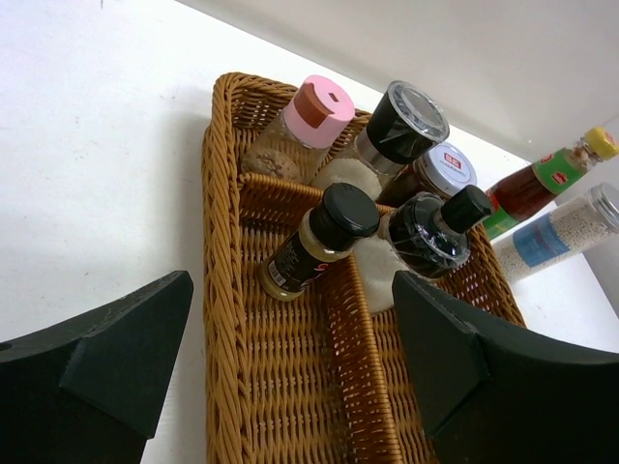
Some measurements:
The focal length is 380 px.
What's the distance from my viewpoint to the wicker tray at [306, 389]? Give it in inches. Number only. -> 10.7
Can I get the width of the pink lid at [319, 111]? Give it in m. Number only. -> 0.044
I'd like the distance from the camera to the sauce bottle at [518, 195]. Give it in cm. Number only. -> 40.0
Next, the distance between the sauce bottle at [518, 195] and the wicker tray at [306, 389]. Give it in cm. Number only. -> 30.4
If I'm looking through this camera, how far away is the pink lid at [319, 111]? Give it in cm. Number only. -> 27.2
